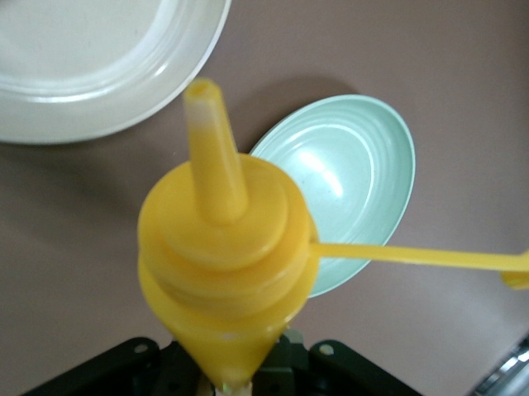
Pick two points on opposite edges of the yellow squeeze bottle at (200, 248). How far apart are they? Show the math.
Physical span: about 5.3 cm
Opposite edges: (144, 293), (289, 178)
Span in the image = sqrt((289 - 144)^2 + (293 - 178)^2) = 185 px
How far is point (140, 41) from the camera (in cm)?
18.3
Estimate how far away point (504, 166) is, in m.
0.44
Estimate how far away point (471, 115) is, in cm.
36.2
